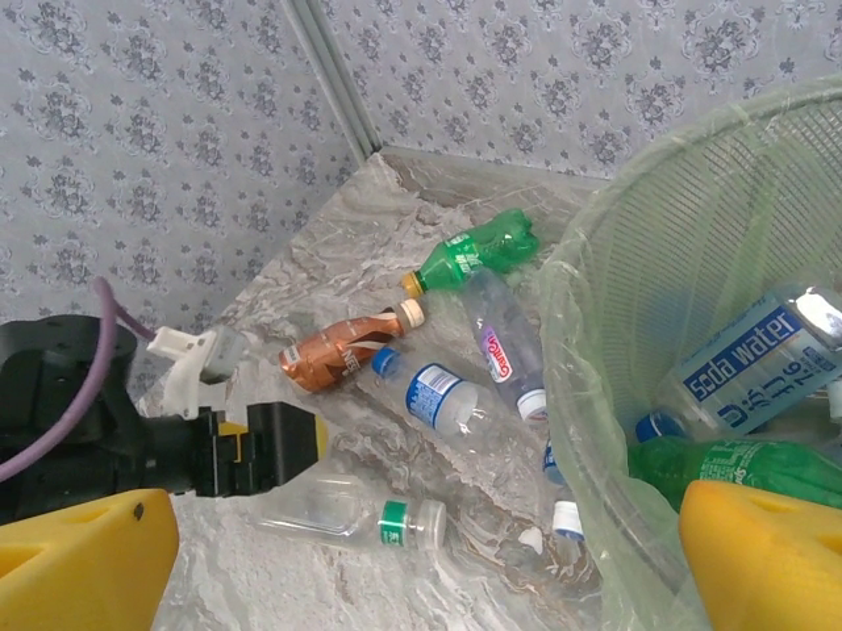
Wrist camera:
**Question:** Looking at the red-orange bottle at x=337, y=351, how wide is it?
**Answer:** about 0.050 meters

**Question:** Measure longest side of the red-orange bottle at x=337, y=351.
**Answer:** about 0.158 meters

**Question:** When you look at this picture and think about how far things are from the camera, which would you say is nearer, the blue cap at x=655, y=423 or the green bottle at x=497, y=243?
**Answer:** the blue cap

**Question:** Could you estimate how far the red-orange bottle at x=337, y=351 is from the camera?
**Answer:** about 0.546 meters

